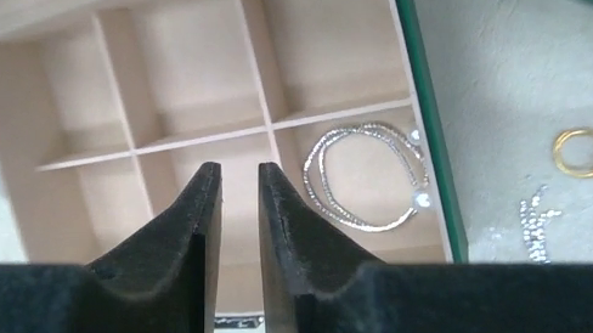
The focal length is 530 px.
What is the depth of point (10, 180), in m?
0.290
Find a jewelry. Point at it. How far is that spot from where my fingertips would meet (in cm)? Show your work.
Where the fingertips would meet: pixel (238, 173), depth ≈ 15.0 cm
Jewelry: pixel (580, 171), depth ≈ 24.1 cm
Ahead = object depth − fingertip depth = 24.1 − 15.0 = 9.1 cm
Right of the fingertips ≈ 15.6 cm
Down from the fingertips ≈ 0.9 cm
Straight-line distance = √(ahead² + right² + down²) = √(9.1² + 15.6² + 0.9²) = 18.1 cm
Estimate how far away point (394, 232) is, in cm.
27.2
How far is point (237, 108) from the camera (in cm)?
29.2
